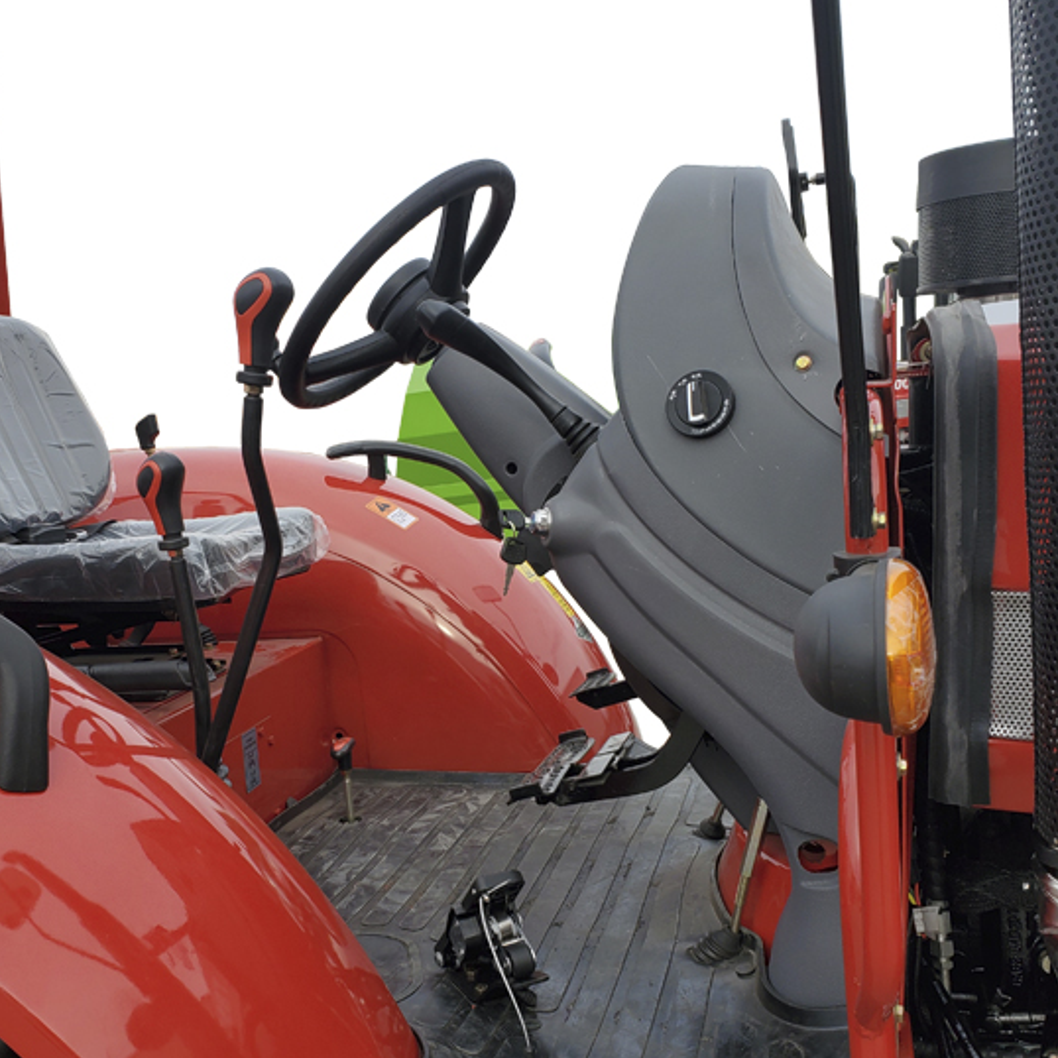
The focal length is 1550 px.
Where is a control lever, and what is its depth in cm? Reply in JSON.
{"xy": [252, 378], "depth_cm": 182.1}
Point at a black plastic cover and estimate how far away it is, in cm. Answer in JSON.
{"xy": [962, 545], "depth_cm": 135.6}
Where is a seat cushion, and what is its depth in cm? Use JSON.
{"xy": [142, 561], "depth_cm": 217.6}
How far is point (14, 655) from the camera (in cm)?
137.5
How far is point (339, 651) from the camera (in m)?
2.68
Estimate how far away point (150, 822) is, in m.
1.46
